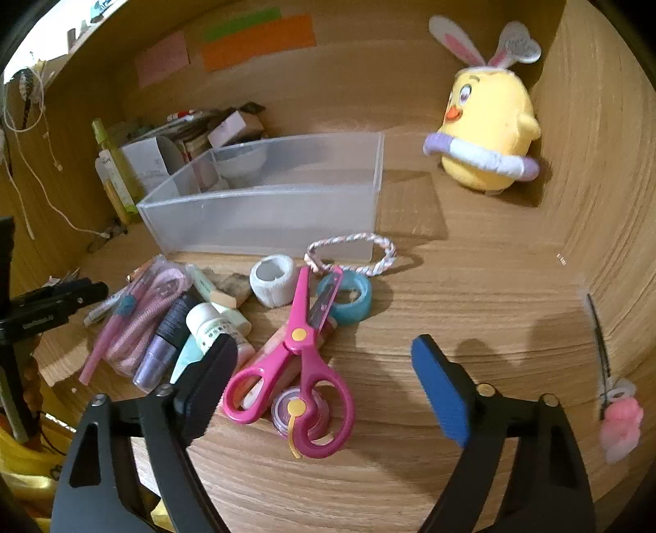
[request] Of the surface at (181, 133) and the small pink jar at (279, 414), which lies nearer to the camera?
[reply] small pink jar at (279, 414)
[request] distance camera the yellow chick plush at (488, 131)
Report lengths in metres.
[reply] 0.205
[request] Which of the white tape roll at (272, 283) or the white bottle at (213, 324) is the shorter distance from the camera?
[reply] white bottle
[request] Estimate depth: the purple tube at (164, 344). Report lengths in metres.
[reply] 0.158
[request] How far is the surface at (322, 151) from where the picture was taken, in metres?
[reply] 0.300
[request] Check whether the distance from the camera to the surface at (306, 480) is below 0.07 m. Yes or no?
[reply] no
